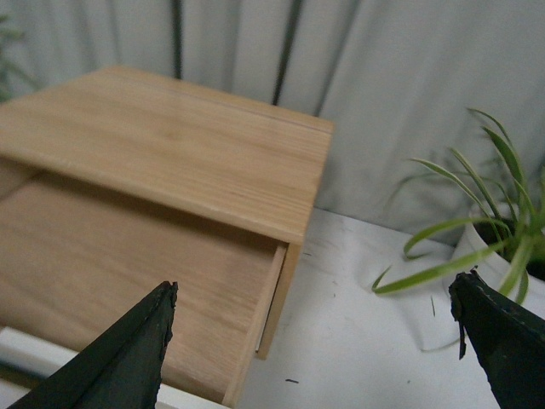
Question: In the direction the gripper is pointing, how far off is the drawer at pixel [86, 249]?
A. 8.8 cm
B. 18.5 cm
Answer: B.

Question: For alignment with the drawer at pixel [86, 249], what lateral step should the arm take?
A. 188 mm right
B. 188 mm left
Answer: B.

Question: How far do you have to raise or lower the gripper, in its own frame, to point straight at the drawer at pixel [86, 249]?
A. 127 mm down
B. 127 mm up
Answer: A.

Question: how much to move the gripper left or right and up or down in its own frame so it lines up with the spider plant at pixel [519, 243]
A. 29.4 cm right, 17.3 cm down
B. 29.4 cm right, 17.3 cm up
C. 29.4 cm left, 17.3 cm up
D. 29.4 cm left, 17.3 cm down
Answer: A.

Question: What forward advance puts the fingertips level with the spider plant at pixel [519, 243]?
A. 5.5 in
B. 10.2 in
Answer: B.

